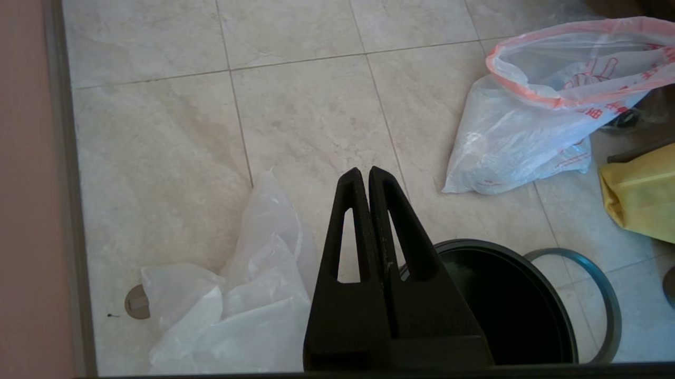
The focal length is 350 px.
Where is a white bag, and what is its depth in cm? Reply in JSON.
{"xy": [575, 70], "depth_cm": 68.4}
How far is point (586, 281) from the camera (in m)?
0.72
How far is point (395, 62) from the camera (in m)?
0.81
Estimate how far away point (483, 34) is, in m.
0.87
